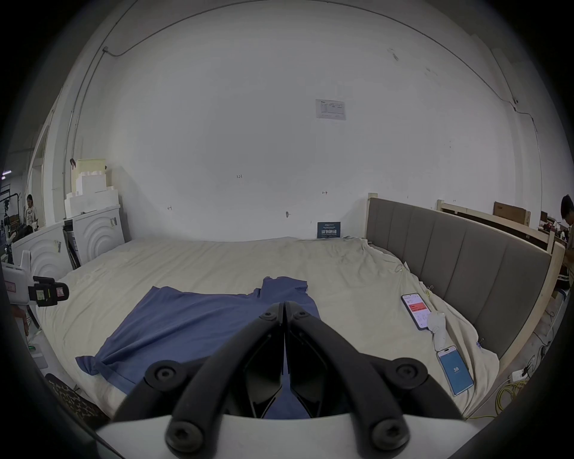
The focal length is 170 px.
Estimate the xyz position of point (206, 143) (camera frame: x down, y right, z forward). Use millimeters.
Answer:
(-648, -608, 1077)

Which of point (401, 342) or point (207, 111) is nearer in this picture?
point (401, 342)

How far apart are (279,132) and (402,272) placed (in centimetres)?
112.3

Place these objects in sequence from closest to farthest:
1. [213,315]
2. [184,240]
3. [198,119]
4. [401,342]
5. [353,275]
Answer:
1. [401,342]
2. [213,315]
3. [353,275]
4. [198,119]
5. [184,240]

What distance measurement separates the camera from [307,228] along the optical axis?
124.2 centimetres

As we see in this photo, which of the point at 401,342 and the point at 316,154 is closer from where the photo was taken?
the point at 401,342

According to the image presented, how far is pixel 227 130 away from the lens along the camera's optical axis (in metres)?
1.057

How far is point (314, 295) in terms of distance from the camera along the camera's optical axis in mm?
568

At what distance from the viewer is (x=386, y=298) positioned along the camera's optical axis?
497mm

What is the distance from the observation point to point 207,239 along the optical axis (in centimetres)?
126.2

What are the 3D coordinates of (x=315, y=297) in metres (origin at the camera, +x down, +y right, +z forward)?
(0.234, 0.098, 0.554)

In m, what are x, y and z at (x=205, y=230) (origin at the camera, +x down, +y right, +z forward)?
(0.007, -0.642, 1.244)

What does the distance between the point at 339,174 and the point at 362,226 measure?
0.436 meters

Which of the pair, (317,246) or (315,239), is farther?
(315,239)

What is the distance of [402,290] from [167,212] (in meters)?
1.648

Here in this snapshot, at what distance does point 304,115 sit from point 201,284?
1215 mm

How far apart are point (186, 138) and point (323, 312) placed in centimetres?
144.7

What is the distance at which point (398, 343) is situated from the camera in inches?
12.61

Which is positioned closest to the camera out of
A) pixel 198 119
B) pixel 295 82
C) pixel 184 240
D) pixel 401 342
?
pixel 401 342

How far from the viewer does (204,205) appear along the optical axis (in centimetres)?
119.6

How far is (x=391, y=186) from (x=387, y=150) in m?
0.282

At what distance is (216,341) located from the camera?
0.362 m

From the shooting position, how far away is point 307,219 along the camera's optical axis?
1.225 m
